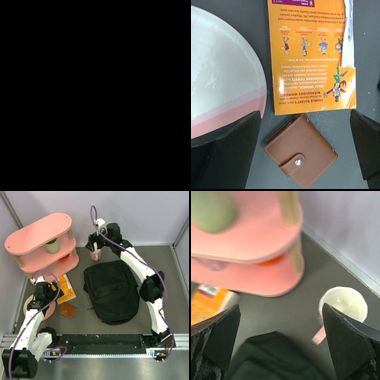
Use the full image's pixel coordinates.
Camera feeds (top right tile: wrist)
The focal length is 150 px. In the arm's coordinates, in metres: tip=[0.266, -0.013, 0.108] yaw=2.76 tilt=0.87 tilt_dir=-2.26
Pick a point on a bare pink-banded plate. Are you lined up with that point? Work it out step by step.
Bare pink-banded plate: at (215, 66)
Spot straight below the gripper: (287, 105)
Offset right in the picture: about -0.092 m
Offset up in the picture: about 0.052 m
Picture right, in the arm's axes = (cos(yaw), sin(yaw)) = (cos(2.76), sin(2.76)) = (-0.928, 0.372)
Picture up, in the arm's axes = (-sin(yaw), cos(yaw)) = (-0.372, -0.928)
Move = offset right * picture right + offset up * picture up = -0.092 * (-0.928, 0.372) + 0.052 * (-0.372, -0.928) = (0.066, -0.082) m
New position = tip + move = (0.266, -0.013) + (0.066, -0.082) = (0.332, -0.095) m
Length of the move = sqrt(0.066^2 + (-0.082)^2) = 0.105 m
Lined up (within 0.02 m)? 0.105 >= 0.02, so no
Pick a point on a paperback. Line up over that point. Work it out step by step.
Paperback: at (310, 51)
Spot straight below the gripper: (287, 105)
Offset right in the picture: about 0.033 m
Offset up in the picture: about 0.078 m
Picture right, in the arm's axes = (cos(yaw), sin(yaw)) = (cos(2.76), sin(2.76)) = (-0.928, 0.372)
Picture up, in the arm's axes = (-sin(yaw), cos(yaw)) = (-0.372, -0.928)
Move = offset right * picture right + offset up * picture up = 0.033 * (-0.928, 0.372) + 0.078 * (-0.372, -0.928) = (-0.060, -0.060) m
New position = tip + move = (0.266, -0.013) + (-0.060, -0.060) = (0.206, -0.073) m
Length of the move = sqrt((-0.060)^2 + (-0.060)^2) = 0.085 m
Lined up before moving (within 0.02 m)? 0.085 >= 0.02, so no
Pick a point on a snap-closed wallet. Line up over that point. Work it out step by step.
Snap-closed wallet: at (300, 155)
Spot straight below the gripper: (287, 105)
Offset right in the picture: about 0.021 m
Offset up in the picture: about -0.078 m
Picture right, in the arm's axes = (cos(yaw), sin(yaw)) = (cos(2.76), sin(2.76)) = (-0.928, 0.372)
Picture up, in the arm's axes = (-sin(yaw), cos(yaw)) = (-0.372, -0.928)
Move = offset right * picture right + offset up * picture up = 0.021 * (-0.928, 0.372) + (-0.078) * (-0.372, -0.928) = (0.010, 0.080) m
New position = tip + move = (0.266, -0.013) + (0.010, 0.080) = (0.276, 0.067) m
Length of the move = sqrt(0.010^2 + 0.080^2) = 0.081 m
Lined up before moving (within 0.02 m)? 0.081 >= 0.02, so no
